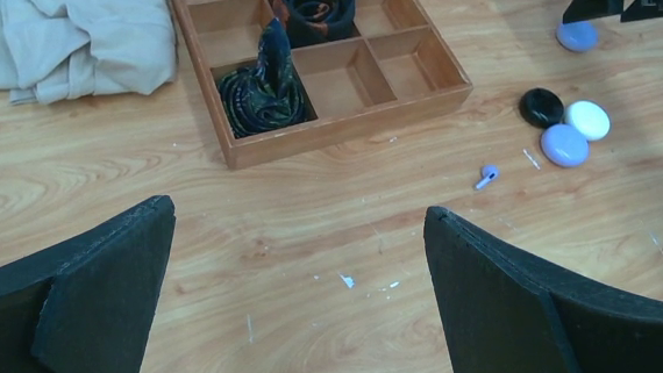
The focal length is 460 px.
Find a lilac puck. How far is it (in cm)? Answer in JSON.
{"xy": [565, 148], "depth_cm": 48.0}
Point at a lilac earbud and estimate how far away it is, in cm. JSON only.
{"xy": [491, 173], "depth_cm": 46.1}
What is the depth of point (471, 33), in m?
0.573
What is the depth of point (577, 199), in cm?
47.5
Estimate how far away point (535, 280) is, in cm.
8.4
